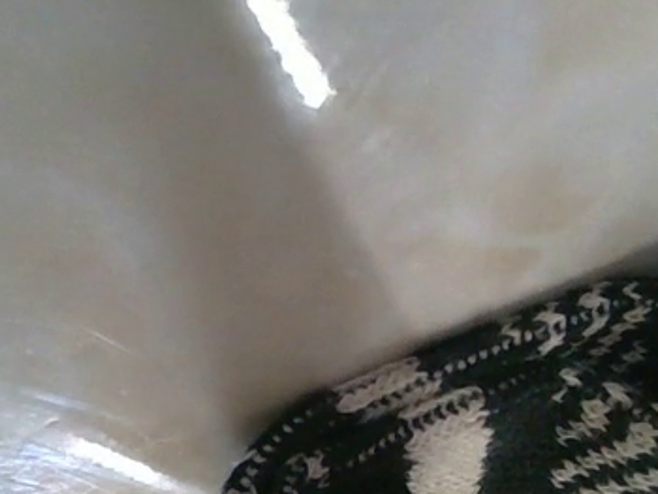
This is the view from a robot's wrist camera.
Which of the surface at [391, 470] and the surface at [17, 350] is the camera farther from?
the surface at [391, 470]
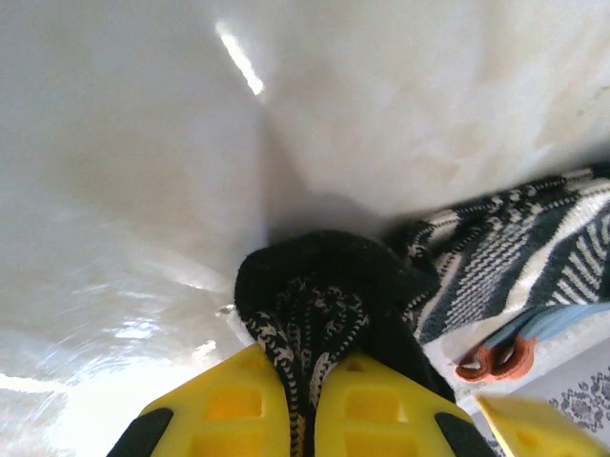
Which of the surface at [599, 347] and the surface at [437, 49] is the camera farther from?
the surface at [599, 347]
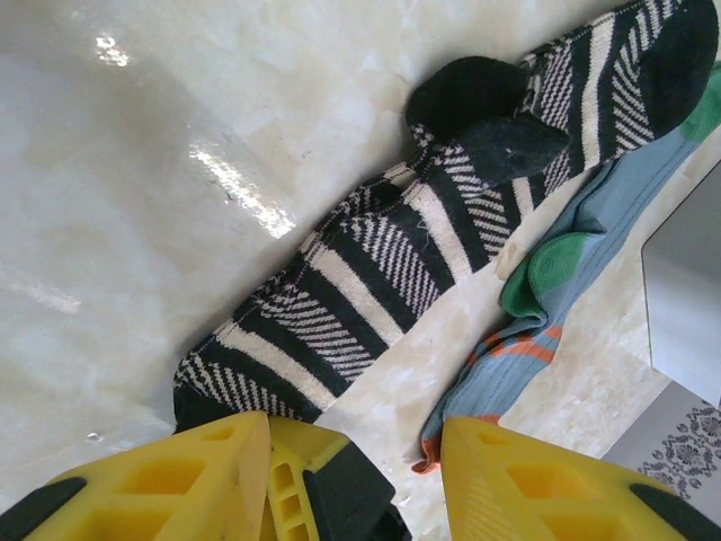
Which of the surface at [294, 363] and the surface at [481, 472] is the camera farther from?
the surface at [294, 363]
